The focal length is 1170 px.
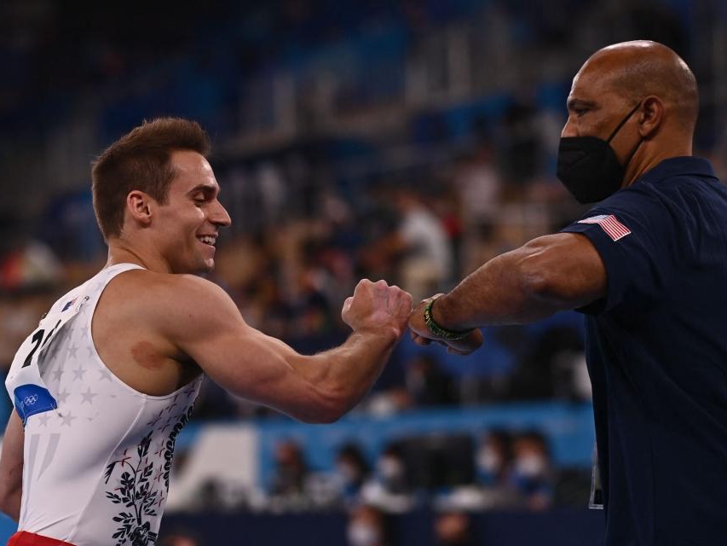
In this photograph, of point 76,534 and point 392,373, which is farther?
point 392,373

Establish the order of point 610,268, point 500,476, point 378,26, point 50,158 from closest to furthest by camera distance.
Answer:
point 610,268 < point 500,476 < point 378,26 < point 50,158

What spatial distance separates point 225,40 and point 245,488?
15.2m

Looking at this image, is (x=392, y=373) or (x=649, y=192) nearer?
(x=649, y=192)

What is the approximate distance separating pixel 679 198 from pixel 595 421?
30.3 inches

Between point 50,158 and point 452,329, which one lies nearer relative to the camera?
point 452,329

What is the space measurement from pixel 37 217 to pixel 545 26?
1159 cm

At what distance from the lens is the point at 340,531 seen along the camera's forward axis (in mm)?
8628

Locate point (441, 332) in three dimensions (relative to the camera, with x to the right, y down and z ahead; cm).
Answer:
(25, 19, 384)

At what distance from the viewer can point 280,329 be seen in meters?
13.1

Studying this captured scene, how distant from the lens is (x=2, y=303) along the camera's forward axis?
1761cm

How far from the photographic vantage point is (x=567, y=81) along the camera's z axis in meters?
14.9

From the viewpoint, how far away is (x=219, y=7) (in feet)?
84.3

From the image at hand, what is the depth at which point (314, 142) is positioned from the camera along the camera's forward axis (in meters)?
18.7

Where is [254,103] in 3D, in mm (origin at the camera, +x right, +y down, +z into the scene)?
(-1934, -3000, 20840)

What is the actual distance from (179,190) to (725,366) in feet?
5.95

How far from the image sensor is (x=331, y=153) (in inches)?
734

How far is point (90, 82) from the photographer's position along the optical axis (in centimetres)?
2613

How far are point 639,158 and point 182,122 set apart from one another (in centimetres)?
153

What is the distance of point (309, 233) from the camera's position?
625 inches

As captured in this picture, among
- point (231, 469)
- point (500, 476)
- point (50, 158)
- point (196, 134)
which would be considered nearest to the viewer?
point (196, 134)

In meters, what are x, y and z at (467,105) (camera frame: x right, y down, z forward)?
(1.47, -2.37, 16.59)

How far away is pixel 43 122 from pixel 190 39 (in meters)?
3.68
